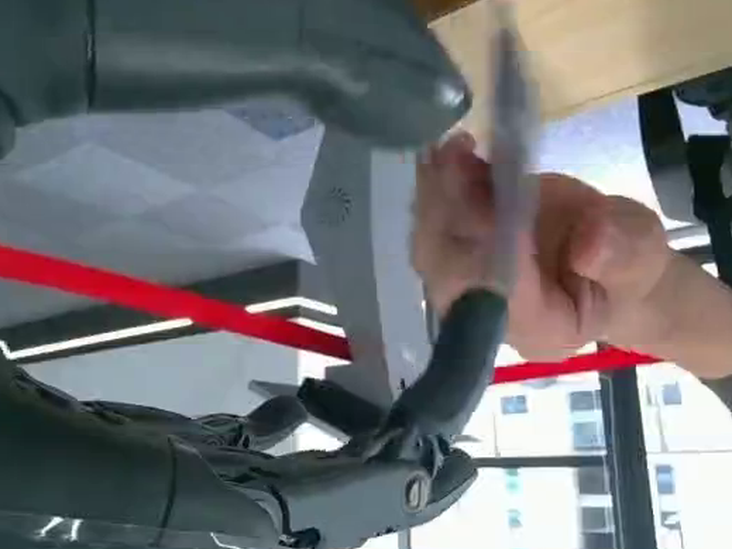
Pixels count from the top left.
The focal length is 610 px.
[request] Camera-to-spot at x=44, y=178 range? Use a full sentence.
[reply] In camera coordinates, the spot at x=44, y=178 has a depth of 2.40 metres.
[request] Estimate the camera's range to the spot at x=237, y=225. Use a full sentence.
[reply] In camera coordinates, the spot at x=237, y=225 has a depth of 2.90 metres.
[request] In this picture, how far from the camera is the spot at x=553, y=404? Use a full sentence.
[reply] Looking through the camera, the spot at x=553, y=404 is about 3.58 metres away.
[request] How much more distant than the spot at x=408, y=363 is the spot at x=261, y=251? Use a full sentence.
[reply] Along the optical axis, the spot at x=261, y=251 is offset behind the spot at x=408, y=363 by 2.00 metres.
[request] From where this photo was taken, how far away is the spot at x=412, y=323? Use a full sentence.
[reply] The spot at x=412, y=323 is at a depth of 1.35 metres.
